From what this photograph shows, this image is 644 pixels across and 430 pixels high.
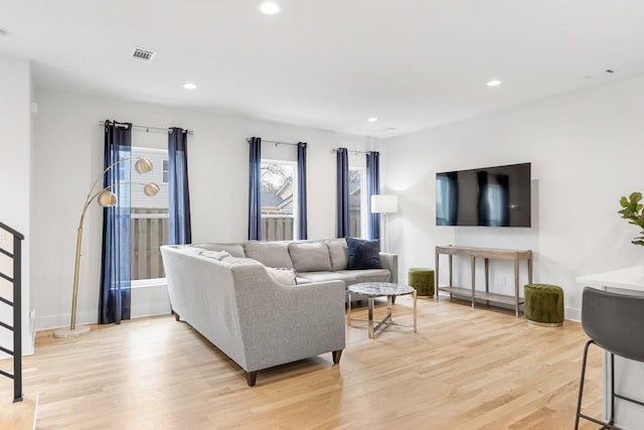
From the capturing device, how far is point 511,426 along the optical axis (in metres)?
2.33

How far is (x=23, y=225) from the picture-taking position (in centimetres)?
353

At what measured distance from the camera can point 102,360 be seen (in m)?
3.47

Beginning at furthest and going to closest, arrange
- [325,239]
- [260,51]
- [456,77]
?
[325,239]
[456,77]
[260,51]

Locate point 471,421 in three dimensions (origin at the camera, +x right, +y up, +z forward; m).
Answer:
(0.93, -1.28, 2.39)

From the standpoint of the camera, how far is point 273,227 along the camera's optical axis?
6230 mm

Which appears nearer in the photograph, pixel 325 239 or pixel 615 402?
pixel 615 402

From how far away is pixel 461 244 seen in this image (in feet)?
19.4

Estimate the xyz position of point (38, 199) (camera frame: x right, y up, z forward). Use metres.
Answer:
(-3.24, 0.17, 4.42)

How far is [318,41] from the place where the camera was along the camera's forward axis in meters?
3.24

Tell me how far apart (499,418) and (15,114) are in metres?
4.64

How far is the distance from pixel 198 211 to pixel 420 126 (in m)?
3.76

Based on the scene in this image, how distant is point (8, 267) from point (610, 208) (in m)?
6.06

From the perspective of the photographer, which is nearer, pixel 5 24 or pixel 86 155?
pixel 5 24

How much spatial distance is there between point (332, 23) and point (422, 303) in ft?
13.4

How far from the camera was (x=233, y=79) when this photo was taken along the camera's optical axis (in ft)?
13.5

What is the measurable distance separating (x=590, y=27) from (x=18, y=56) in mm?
4912

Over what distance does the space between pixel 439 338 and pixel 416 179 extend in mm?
3338

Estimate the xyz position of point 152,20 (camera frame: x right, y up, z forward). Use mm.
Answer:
(-1268, 1453, 2889)

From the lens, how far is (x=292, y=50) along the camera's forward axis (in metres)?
3.43

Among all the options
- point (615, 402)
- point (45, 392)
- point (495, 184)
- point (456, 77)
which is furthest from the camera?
point (495, 184)

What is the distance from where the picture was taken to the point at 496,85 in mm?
4352

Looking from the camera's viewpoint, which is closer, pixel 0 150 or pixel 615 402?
pixel 615 402
